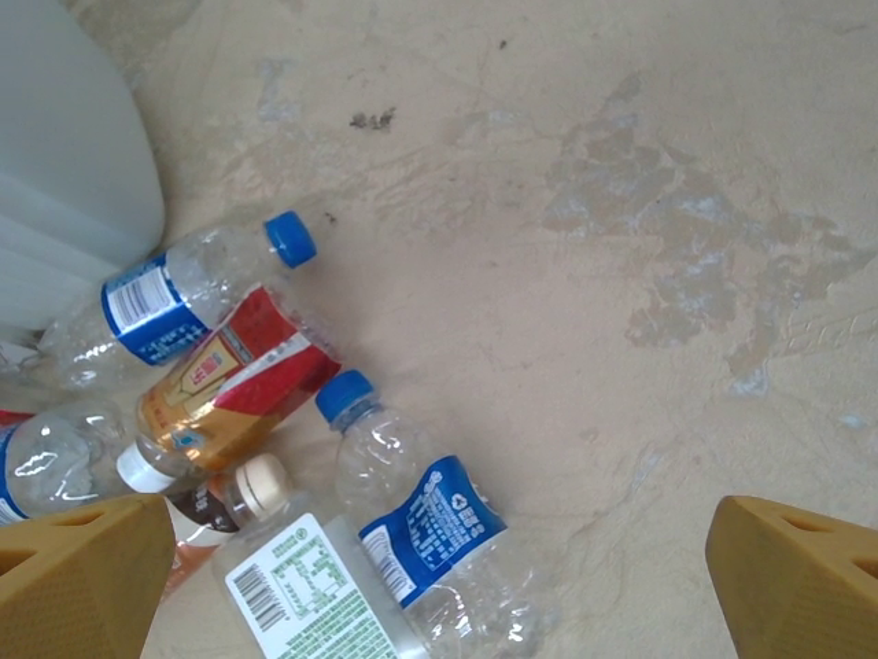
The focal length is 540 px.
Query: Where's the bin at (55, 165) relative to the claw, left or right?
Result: Left
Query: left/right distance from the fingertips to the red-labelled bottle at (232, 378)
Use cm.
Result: Left 10.2 centimeters
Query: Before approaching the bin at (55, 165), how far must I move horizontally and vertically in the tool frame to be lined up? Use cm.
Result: Left 18.7 centimeters / up 2.5 centimeters
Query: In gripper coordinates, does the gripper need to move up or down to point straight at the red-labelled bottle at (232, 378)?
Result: Down
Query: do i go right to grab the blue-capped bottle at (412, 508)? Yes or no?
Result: No
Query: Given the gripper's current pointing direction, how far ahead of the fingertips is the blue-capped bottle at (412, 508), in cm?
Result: 11.8 centimeters
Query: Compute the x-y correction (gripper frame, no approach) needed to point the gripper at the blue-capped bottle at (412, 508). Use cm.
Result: Left 1.3 centimeters / down 11.7 centimeters
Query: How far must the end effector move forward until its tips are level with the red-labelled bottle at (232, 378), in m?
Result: 0.154 meters
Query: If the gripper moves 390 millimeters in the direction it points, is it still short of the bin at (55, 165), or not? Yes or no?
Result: No
